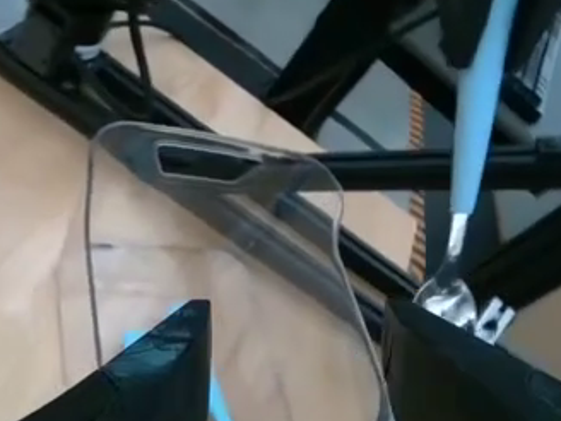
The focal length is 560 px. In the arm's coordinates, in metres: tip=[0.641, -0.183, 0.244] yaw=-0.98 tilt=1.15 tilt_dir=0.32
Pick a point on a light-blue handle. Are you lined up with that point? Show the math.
Light-blue handle: at (479, 79)
Going straight down, the gripper lands: below the picture
Gap right in the picture ≈ 0.072 m
Gap up in the picture ≈ 0.112 m
Picture right, in the arm's axes = (cos(yaw), sin(yaw)) = (cos(-0.98), sin(-0.98)) = (0.557, -0.830)
Picture up, in the arm's axes = (-sin(yaw), cos(yaw)) = (0.830, 0.557)
Move = gap right · picture right + gap up · picture up = 0.072 · (0.557, -0.830) + 0.112 · (0.830, 0.557) = (0.133, 0.003) m
New position = tip + move = (0.641, -0.183) + (0.133, 0.003) = (0.774, -0.180) m
Distance to move = √(0.133² + 0.003²) = 0.133 m
Lined up (within 0.02 m)? 0.133 ≥ 0.02, so no
